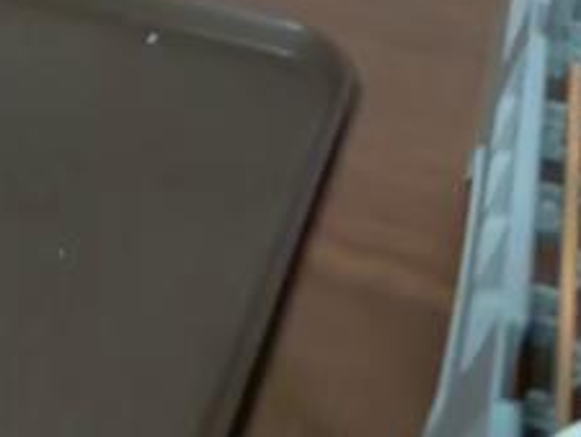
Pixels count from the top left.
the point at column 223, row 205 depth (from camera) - 41.2 centimetres.
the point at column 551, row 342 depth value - 36.5 centimetres.
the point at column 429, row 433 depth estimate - 32.1 centimetres.
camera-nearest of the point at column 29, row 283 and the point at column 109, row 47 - The point at column 29, row 283.
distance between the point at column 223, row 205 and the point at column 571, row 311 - 16.6 centimetres.
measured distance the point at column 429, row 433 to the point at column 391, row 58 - 25.8 centimetres.
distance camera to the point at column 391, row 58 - 50.8 centimetres.
